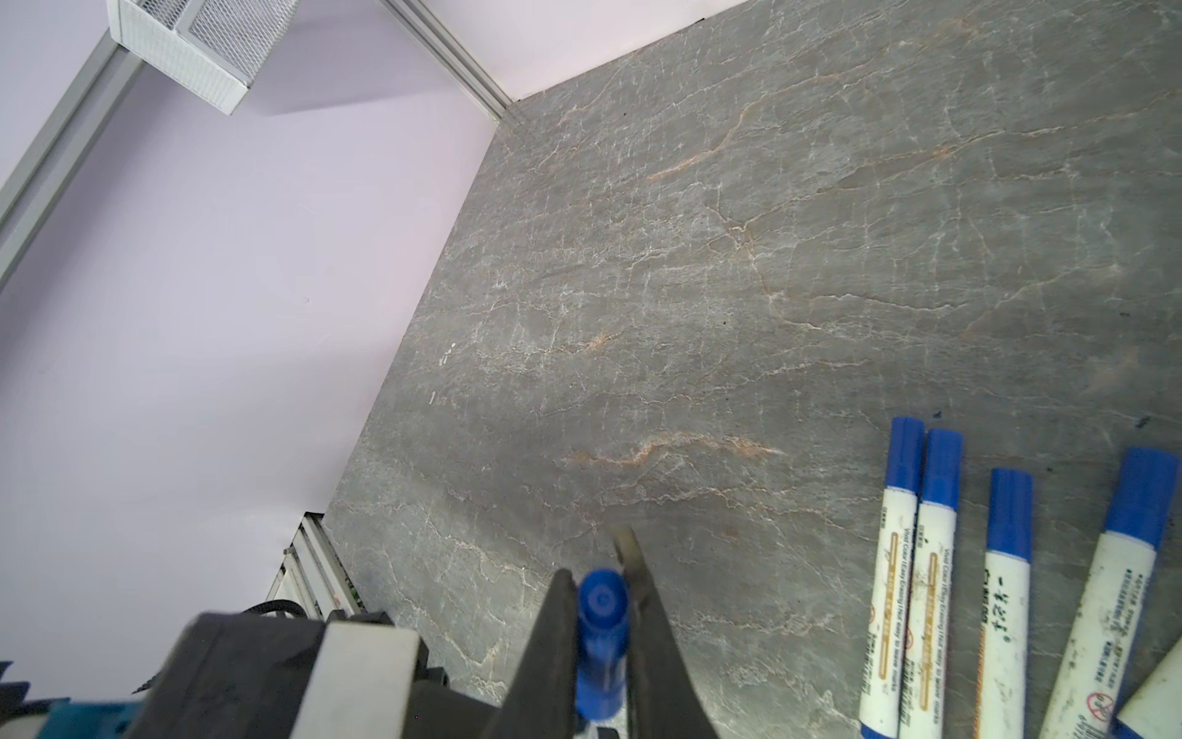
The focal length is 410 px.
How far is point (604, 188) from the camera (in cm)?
46.2
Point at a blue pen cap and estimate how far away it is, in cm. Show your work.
Position in the image: (905, 457)
Opposite edges: (902, 487), (909, 418)
Span in pixels = sqrt((909 - 902)**2 + (487 - 418)**2) = 69 px
Actual span ~ 3.3 cm
Distance from the camera = focal length * actual span / span in pixels = 410 * 3.3 / 69 = 19.6 cm
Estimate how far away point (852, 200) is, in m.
0.281
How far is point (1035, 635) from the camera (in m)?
0.170
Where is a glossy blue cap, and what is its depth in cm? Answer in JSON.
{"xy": [601, 629], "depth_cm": 7.4}
